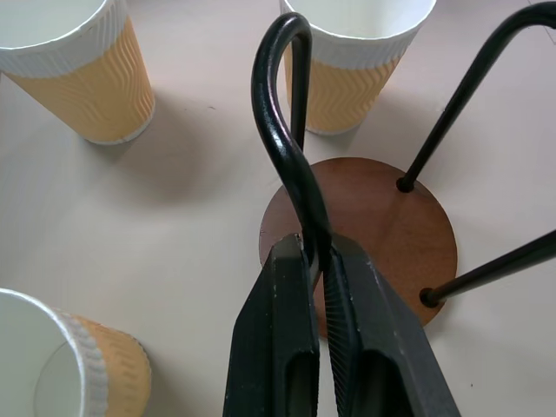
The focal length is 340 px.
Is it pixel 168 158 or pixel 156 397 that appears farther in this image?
pixel 168 158

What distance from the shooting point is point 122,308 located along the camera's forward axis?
0.612ft

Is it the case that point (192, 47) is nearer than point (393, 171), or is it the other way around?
point (393, 171)

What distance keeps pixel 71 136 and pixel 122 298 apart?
112 mm

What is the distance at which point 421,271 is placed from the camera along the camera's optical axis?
7.34 inches

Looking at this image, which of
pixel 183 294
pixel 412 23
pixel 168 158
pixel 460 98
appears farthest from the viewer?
pixel 168 158

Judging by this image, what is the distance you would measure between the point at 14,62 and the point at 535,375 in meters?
0.291

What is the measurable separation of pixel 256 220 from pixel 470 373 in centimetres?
14.1

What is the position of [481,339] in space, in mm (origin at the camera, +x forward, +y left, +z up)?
(183, -112, -71)

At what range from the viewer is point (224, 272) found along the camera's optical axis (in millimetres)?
194

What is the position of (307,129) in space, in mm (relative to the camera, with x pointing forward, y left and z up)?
(223, -22, 52)

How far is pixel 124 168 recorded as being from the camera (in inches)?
8.45

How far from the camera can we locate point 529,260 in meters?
0.099

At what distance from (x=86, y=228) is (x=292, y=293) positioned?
175mm

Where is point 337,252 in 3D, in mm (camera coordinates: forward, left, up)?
(80, -15, -10)

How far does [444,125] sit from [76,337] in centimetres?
16.5

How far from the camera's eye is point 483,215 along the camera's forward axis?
20.7 cm

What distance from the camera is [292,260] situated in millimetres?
77

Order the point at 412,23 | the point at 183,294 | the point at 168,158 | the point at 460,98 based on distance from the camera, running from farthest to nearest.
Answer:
the point at 168,158 > the point at 183,294 > the point at 412,23 > the point at 460,98

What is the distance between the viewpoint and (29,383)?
6.74 inches

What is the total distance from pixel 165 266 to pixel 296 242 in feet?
0.428

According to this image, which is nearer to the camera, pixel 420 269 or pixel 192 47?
pixel 420 269

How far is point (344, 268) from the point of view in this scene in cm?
7.4
